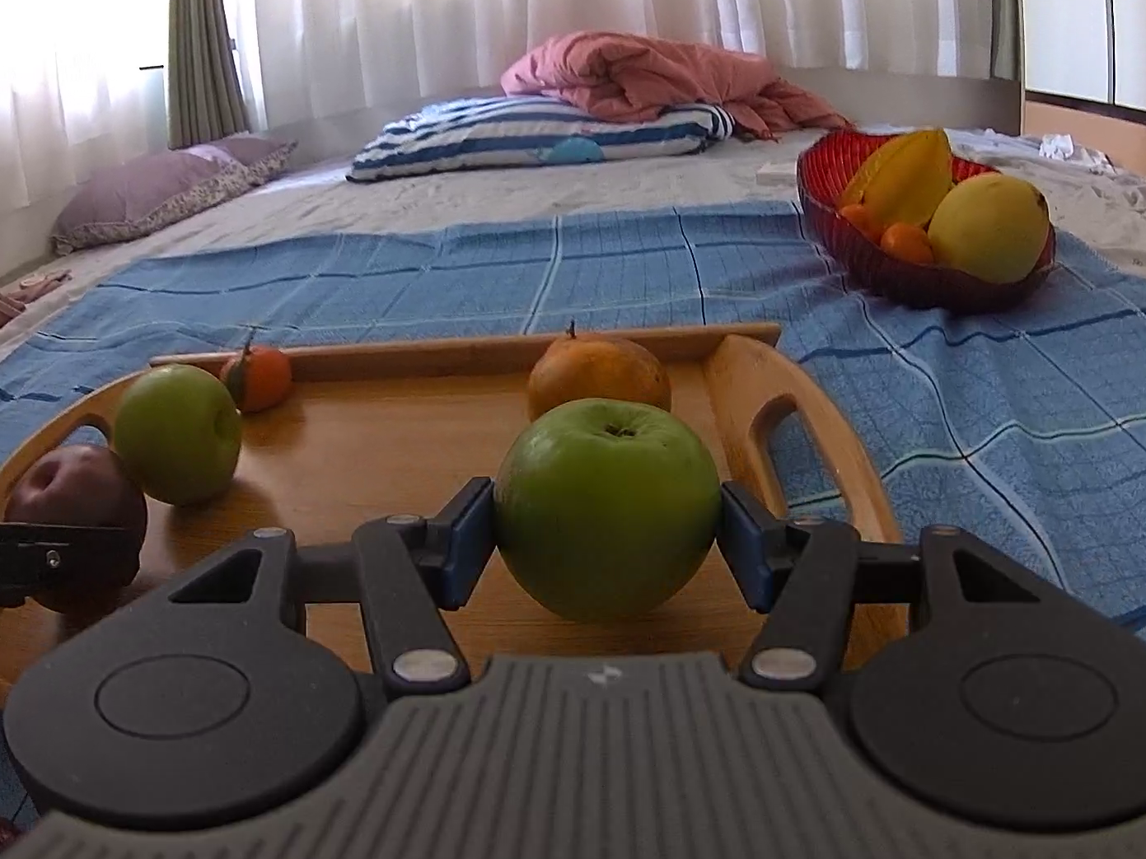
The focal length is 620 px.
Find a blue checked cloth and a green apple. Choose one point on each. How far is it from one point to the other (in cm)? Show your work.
Blue checked cloth: pixel (1027, 410), depth ≈ 24.3 cm
Green apple: pixel (607, 508), depth ≈ 11.2 cm
Difference across the image ≈ 20.0 cm
Depth difference = 24.3 − 11.2 = 13.1 cm
Distance = √(difference across the image² + depth difference²) = √(20.0² + 13.1²) = 23.9 cm
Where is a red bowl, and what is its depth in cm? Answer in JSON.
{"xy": [929, 277], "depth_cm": 35.7}
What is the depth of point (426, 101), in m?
1.513
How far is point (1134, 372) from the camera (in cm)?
25.5
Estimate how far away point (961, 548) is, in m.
0.077
